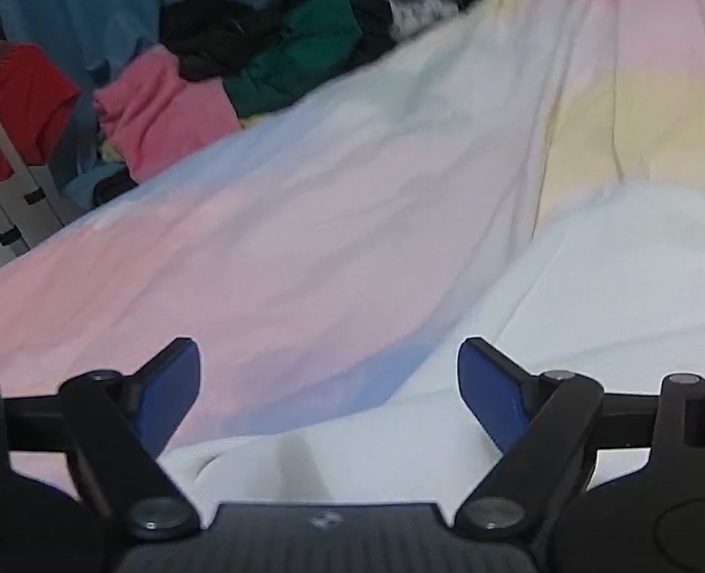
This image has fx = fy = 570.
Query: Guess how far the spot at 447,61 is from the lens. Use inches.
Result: 23.5 in or so.
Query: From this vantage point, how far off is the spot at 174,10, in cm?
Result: 139.9 cm, roughly.
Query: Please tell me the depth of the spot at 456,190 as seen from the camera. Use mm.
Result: Estimated at 431 mm.
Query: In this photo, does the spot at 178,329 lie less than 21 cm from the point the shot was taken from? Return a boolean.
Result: False
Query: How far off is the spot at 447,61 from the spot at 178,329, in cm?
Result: I get 41.1 cm.
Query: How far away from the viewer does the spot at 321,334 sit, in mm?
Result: I'd estimate 358 mm.
